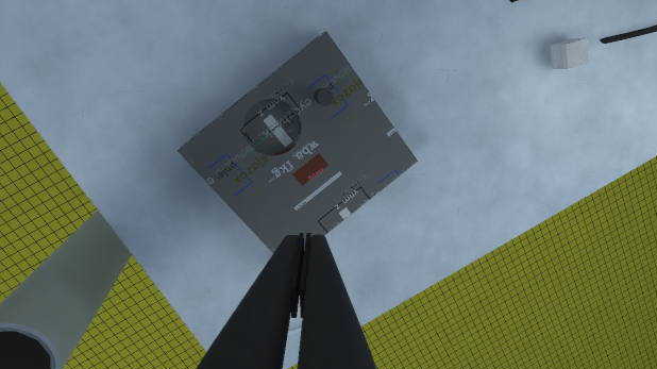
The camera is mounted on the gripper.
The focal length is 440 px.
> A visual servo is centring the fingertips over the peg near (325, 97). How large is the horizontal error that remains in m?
0.06
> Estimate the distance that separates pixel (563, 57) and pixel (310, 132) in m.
0.27
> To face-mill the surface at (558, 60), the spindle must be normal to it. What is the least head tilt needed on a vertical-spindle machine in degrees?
90
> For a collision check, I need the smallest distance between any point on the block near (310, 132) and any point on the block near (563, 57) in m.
0.18
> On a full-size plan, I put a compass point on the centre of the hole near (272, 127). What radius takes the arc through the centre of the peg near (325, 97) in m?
0.05
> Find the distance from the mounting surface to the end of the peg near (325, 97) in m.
0.02
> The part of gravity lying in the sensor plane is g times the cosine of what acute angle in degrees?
72
